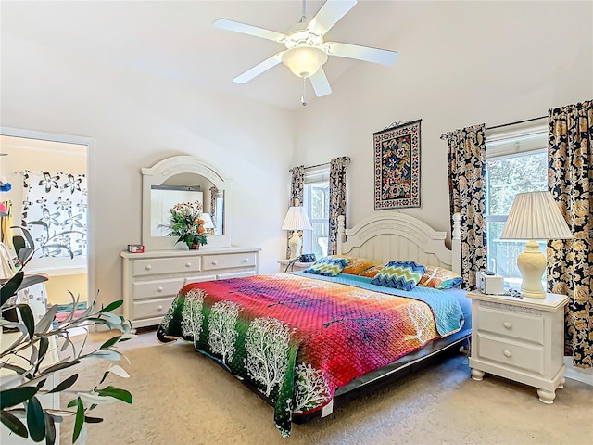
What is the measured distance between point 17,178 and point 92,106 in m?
2.06

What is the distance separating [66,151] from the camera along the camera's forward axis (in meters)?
5.29

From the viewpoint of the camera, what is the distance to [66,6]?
313 centimetres

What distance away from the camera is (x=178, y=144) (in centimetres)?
452

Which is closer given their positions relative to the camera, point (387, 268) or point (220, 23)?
point (220, 23)

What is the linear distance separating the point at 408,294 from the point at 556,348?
42.4 inches

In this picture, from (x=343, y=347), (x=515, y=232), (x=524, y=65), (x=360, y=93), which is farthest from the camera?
(x=360, y=93)

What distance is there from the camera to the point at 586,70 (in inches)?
105

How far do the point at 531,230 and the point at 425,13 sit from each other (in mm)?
2709

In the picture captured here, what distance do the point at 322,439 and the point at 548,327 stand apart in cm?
175

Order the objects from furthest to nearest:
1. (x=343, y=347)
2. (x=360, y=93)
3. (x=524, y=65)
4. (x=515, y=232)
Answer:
1. (x=360, y=93)
2. (x=524, y=65)
3. (x=515, y=232)
4. (x=343, y=347)

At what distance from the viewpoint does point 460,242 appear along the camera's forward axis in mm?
3332

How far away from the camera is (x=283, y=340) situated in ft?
6.65

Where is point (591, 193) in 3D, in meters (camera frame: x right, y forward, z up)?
(2.22, 2.54, 0.22)

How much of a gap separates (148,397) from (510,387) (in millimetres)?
2682

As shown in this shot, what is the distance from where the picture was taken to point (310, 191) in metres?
5.45

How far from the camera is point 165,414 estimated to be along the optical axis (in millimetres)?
2197

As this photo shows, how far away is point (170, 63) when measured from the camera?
4.09 meters

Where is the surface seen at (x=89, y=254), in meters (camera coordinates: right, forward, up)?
(-2.38, 3.89, -0.37)

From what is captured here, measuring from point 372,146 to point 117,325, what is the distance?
4.02 metres

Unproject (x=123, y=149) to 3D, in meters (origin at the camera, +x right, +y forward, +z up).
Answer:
(-2.11, 4.12, 0.89)

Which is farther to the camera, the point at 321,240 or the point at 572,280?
the point at 321,240

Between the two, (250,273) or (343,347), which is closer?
(343,347)
